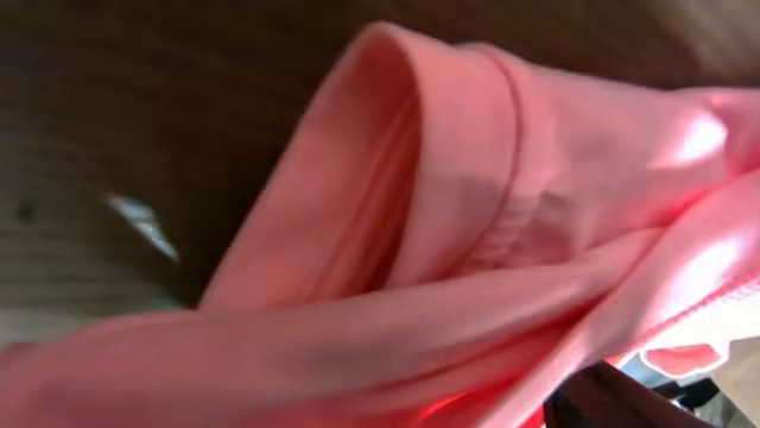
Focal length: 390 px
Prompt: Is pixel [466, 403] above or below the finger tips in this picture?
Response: below

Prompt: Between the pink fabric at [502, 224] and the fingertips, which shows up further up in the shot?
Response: the pink fabric at [502, 224]

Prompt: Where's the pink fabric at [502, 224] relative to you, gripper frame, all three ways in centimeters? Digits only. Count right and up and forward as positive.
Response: 2.2, 4.2, -1.2

